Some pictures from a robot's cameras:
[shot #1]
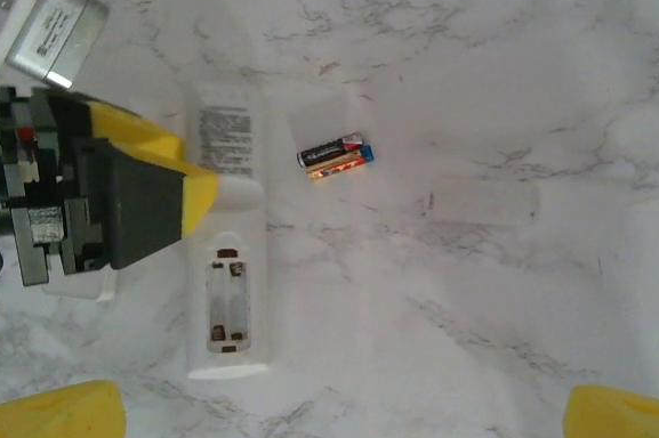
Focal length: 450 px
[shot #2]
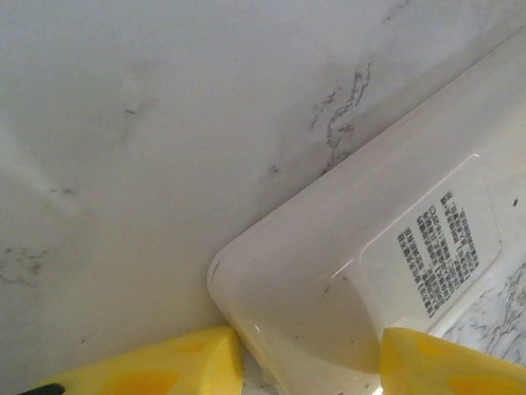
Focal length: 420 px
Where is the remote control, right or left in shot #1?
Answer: left
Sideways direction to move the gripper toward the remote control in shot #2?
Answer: right
